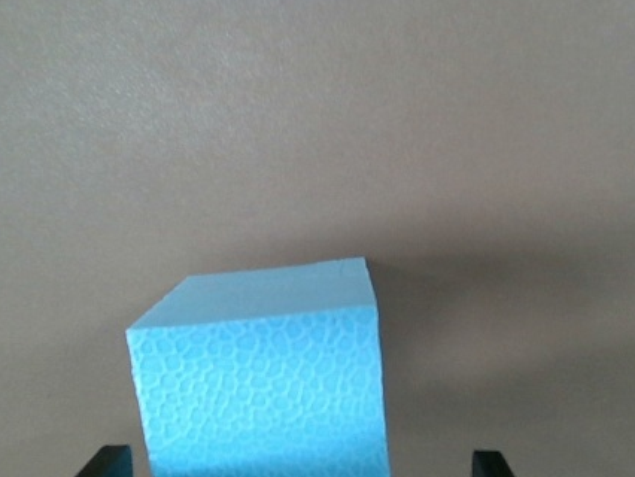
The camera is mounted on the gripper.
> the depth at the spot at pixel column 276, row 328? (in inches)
5.1
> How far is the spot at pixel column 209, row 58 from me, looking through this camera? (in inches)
7.3
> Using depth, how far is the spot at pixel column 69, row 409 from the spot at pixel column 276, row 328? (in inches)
4.4
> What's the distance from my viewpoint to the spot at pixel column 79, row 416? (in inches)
7.9
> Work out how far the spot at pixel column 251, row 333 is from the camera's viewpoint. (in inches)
5.1
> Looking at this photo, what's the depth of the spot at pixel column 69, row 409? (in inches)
7.9
